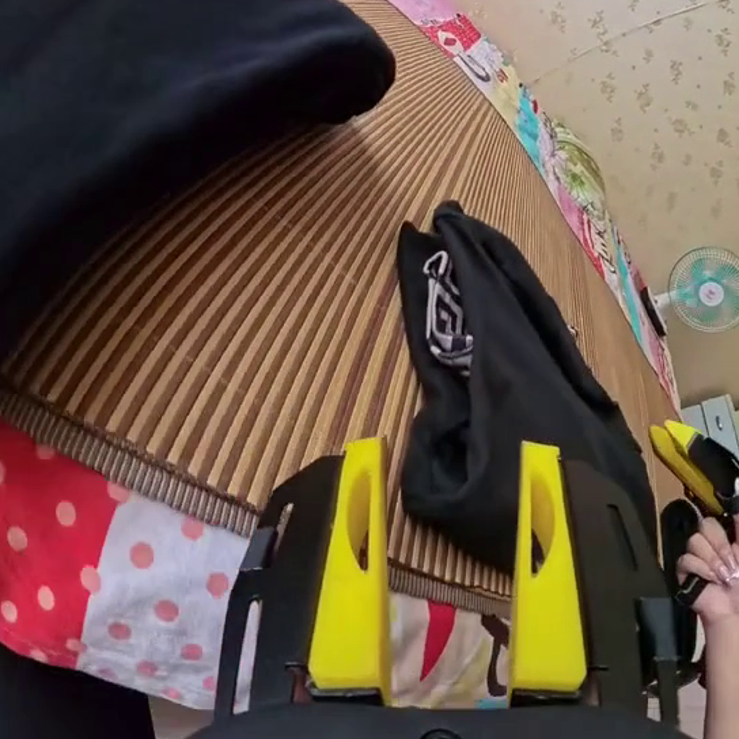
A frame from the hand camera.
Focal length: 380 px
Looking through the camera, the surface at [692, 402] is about 201.1 cm away.
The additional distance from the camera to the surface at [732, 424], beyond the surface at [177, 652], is 154.7 cm.
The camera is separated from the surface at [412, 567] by 19.9 cm.
